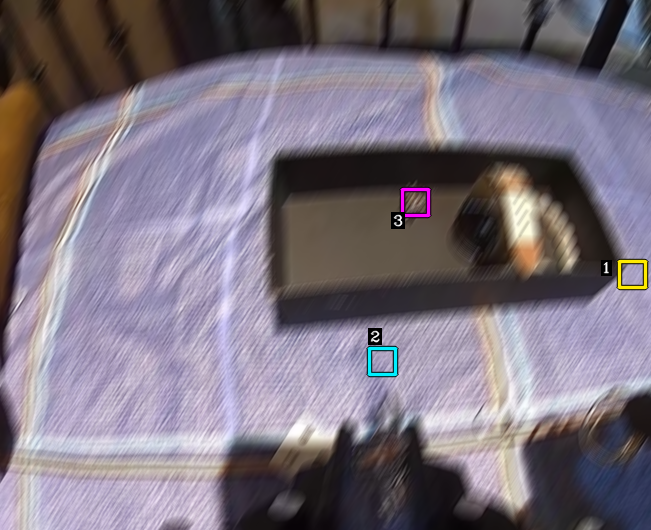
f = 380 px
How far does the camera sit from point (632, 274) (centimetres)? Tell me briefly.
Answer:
I'd estimate 20.8 centimeters.
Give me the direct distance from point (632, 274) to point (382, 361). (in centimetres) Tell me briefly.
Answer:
Looks like 19.4 centimeters.
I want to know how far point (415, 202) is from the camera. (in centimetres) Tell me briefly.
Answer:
23.8 centimeters, roughly.
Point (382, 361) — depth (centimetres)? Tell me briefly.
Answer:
19.2 centimeters.
